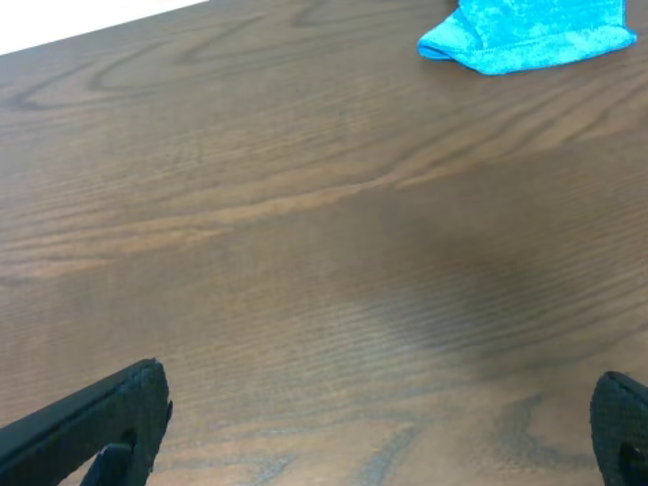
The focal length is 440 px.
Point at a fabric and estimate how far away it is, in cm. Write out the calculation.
Position in the image: (504, 35)
Edge pixels: (423, 37), (636, 37)
Span in the image = 636 − 423 = 213 px
True span ≈ 19.1 cm
Distance from the camera = focal length × true span / span in the image = 440 × 19.1 / 213 = 39.5 cm
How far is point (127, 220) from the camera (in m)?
0.38
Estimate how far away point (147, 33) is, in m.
0.52
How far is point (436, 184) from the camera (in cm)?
35.8
